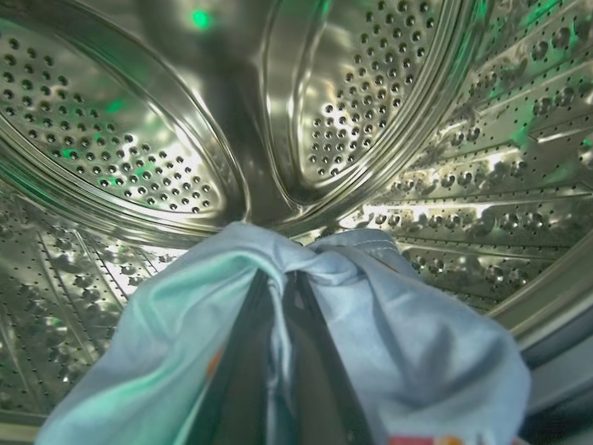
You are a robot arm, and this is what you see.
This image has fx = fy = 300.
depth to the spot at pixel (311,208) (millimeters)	408
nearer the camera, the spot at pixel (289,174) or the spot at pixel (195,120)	spot at pixel (195,120)
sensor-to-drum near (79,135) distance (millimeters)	316
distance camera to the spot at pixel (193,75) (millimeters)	280
